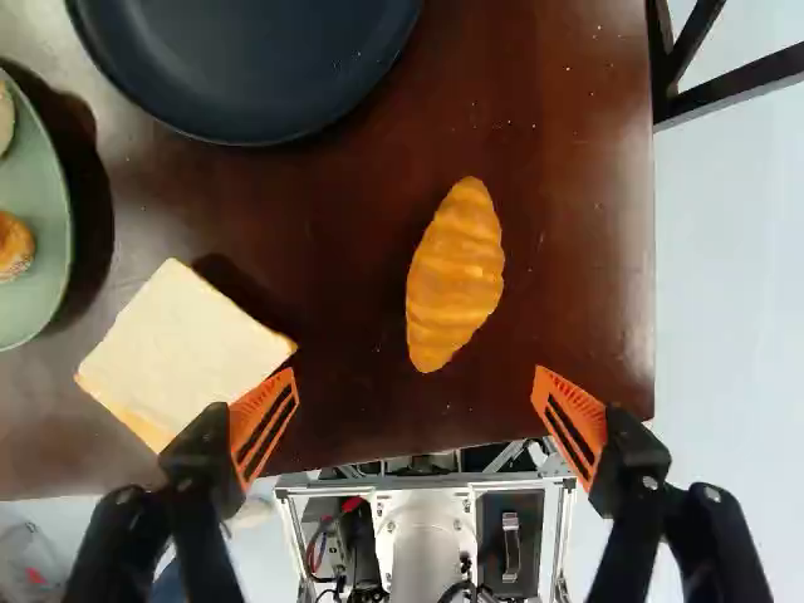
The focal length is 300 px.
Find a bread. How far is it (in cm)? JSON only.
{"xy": [184, 346], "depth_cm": 22.5}
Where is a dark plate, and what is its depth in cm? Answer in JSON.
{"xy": [251, 64], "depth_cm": 20.1}
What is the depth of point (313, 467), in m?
0.288
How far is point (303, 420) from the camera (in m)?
0.275
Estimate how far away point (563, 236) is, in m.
0.227
